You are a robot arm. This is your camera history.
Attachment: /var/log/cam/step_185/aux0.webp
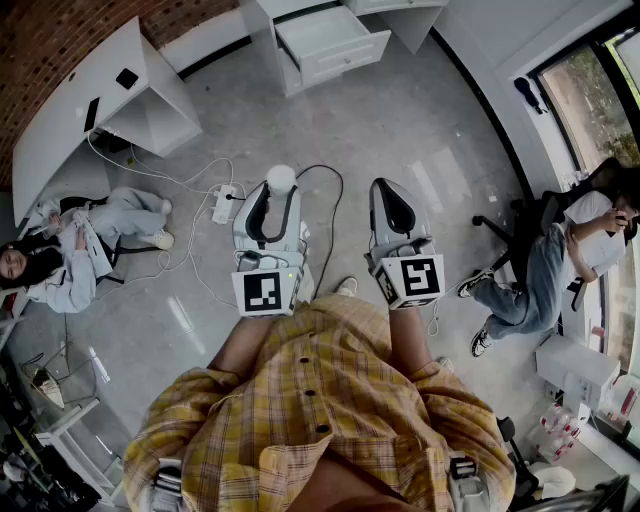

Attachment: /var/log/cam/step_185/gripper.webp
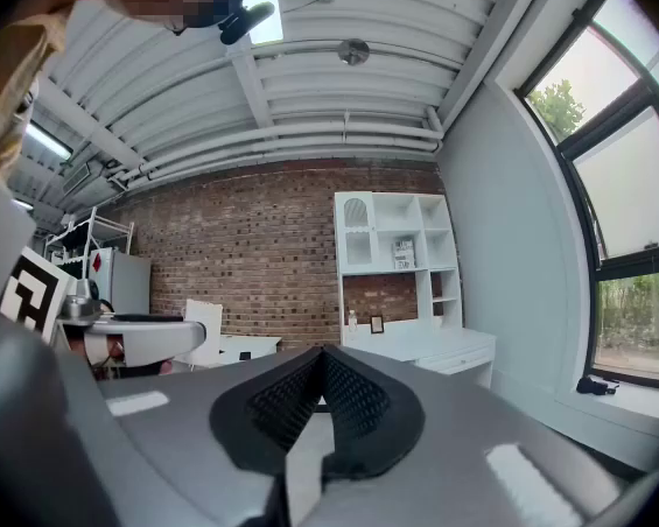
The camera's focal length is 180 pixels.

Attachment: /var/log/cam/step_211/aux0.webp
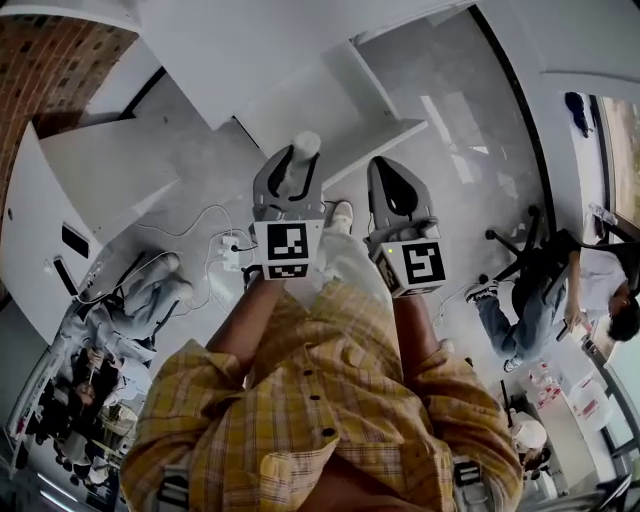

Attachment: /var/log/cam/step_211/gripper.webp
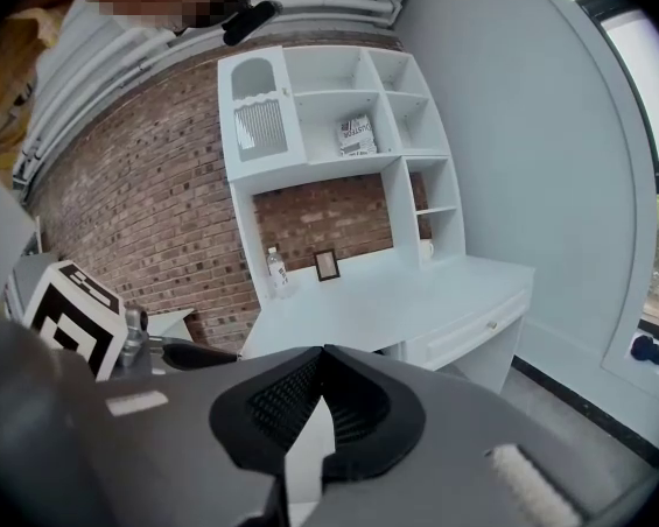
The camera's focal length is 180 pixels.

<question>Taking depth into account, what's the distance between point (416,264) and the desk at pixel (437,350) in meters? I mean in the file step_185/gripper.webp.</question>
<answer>0.73</answer>
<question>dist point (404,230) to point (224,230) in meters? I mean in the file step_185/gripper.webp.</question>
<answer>1.69</answer>
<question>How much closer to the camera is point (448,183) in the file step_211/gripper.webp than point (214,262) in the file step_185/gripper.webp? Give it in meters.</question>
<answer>0.83</answer>
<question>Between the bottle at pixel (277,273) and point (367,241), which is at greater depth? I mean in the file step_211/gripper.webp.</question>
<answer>point (367,241)</answer>
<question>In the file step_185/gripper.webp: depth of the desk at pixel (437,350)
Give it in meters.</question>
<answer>0.89</answer>
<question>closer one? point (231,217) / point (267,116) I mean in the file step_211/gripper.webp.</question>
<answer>point (267,116)</answer>
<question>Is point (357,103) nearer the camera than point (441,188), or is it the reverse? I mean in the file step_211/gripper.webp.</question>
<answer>point (357,103)</answer>
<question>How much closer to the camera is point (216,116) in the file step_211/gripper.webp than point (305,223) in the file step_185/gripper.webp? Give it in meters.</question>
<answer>0.91</answer>
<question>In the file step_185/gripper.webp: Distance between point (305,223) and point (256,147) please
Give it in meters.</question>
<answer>0.91</answer>
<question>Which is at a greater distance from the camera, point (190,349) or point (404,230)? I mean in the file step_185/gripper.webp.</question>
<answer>point (404,230)</answer>
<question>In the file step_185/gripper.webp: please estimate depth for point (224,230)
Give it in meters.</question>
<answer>1.60</answer>
